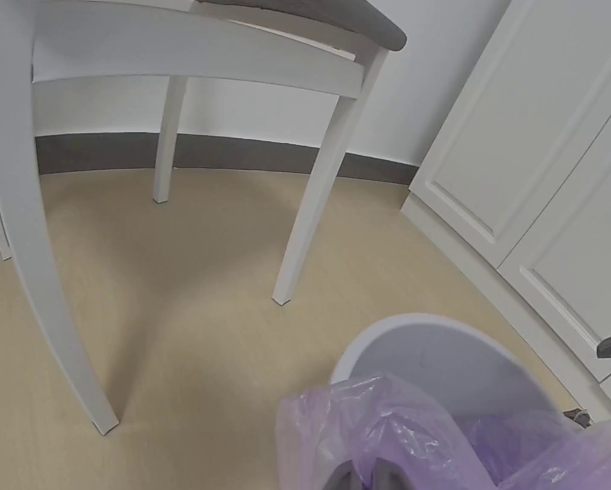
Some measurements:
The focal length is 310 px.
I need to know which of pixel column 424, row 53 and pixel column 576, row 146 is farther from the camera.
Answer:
pixel column 424, row 53
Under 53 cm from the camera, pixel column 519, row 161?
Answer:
No
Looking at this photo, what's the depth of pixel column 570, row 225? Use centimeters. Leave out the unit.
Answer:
57.8
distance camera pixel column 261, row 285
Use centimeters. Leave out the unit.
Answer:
57.4
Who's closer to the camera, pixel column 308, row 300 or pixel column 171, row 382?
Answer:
pixel column 171, row 382
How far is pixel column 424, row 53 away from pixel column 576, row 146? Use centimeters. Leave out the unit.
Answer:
58.5
